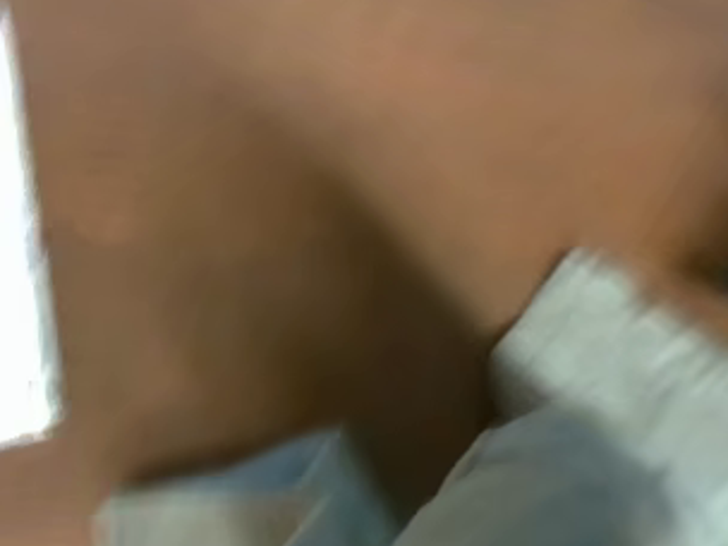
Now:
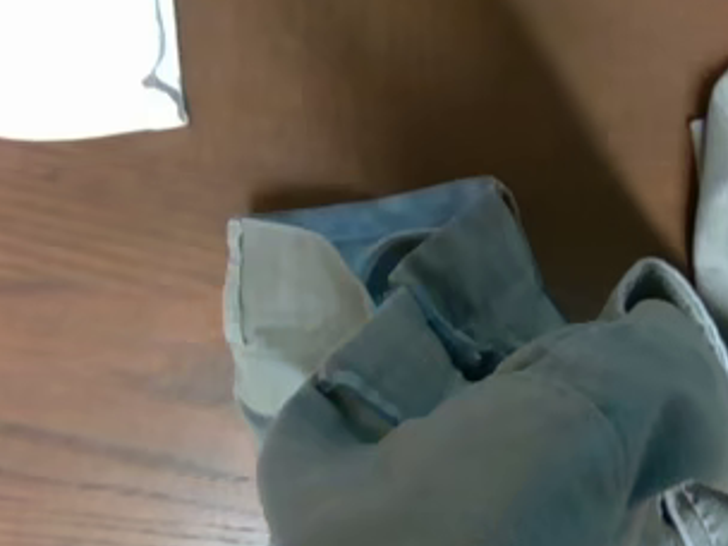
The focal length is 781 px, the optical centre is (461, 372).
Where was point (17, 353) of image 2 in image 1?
out of view
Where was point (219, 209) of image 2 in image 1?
[93, 491]
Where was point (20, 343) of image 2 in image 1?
out of view
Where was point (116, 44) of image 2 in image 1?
out of view
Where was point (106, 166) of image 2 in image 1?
out of view
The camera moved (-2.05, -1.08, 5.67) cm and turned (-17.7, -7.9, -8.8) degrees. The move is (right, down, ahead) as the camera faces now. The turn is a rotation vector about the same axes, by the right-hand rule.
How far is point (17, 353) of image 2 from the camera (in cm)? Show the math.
Same point in image 1: out of view, so can't triangulate
Depth ≈ 33.3 cm
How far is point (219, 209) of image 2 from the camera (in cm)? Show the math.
Same point in image 1: (93, 491)
Lens distortion: small
Corrected for the turn = (93, 491) rotated by (17.7, 7.9, 8.8) degrees = (219, 201)
Disparity in y = 201 - 209 = -8 px, too small to triangulate
Depth ≈ 34.1 cm
